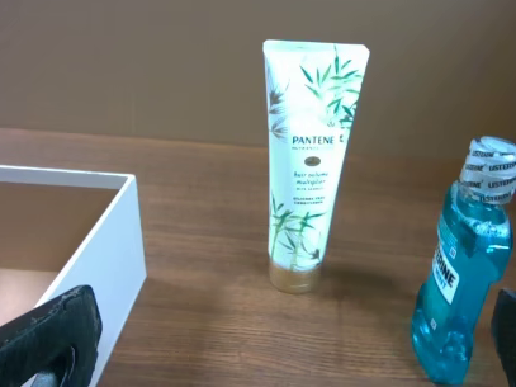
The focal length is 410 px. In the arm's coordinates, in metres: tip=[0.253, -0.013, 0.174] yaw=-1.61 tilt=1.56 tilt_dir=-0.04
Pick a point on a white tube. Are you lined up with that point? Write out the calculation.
White tube: at (304, 165)
Spot straight below the gripper: below the image
Offset right in the image ≈ 0.004 m
Offset up in the image ≈ 0.207 m
Image right, in the arm's axes = (cos(yaw), sin(yaw)) = (cos(-1.61), sin(-1.61)) = (-0.039, -0.999)
Image up, in the arm's axes = (-sin(yaw), cos(yaw)) = (0.999, -0.039)
Move = offset right · image right + offset up · image up = 0.004 · (-0.039, -0.999) + 0.207 · (0.999, -0.039) = (0.207, -0.012) m
New position = tip + move = (0.253, -0.013) + (0.207, -0.012) = (0.460, -0.025) m
Length of the move = √(0.207² + (-0.012)²) = 0.207 m
Lined up (within 0.02 m)? 0.207 ≥ 0.02, so no
